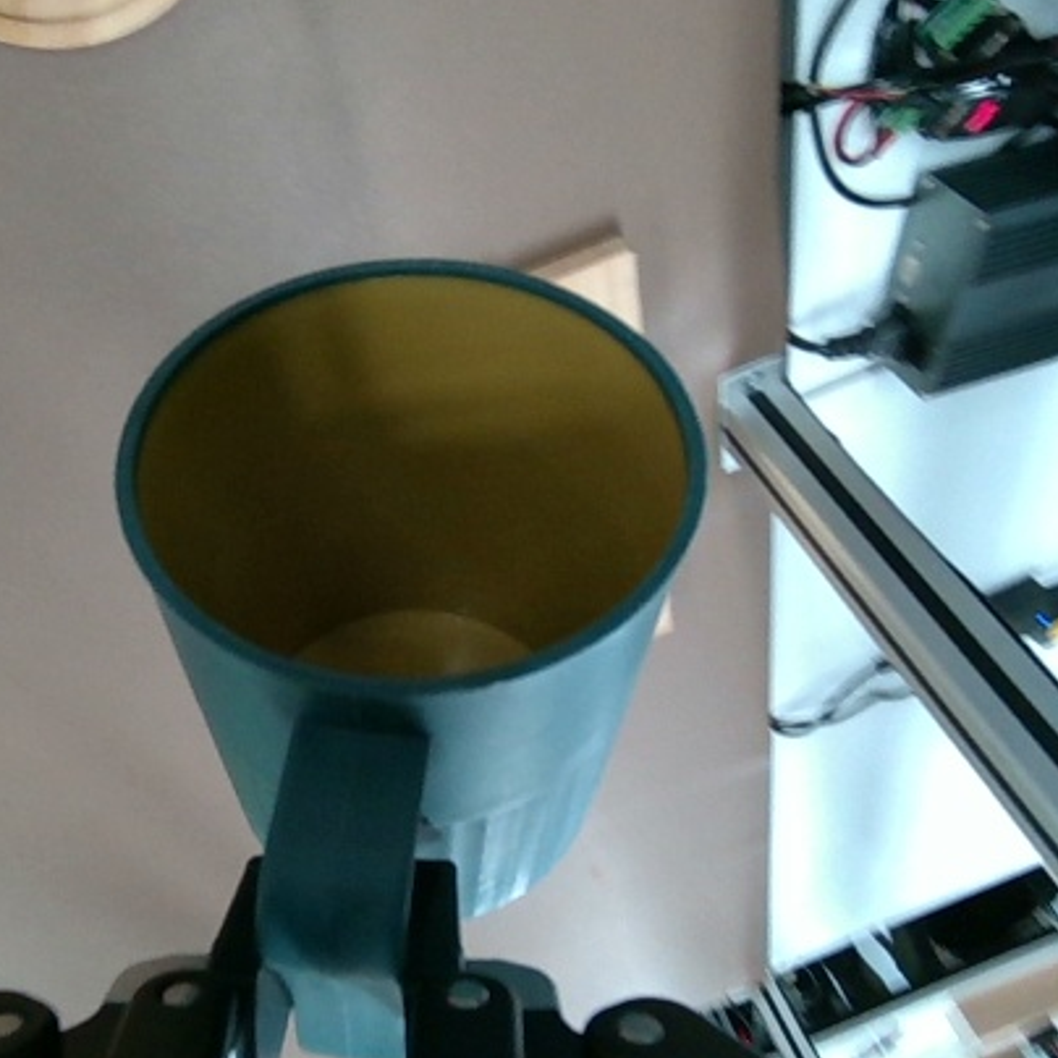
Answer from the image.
<question>Okay, and how long is the cup @ column 412, row 480 (cm)?</question>
<answer>11.0 cm</answer>
<question>Would you mind estimating how wide the cup @ column 412, row 480 is (cm)?</question>
<answer>7.0 cm</answer>
<question>How far does the camera sit from the cup @ column 412, row 480 (cm)?</question>
<answer>20.1 cm</answer>
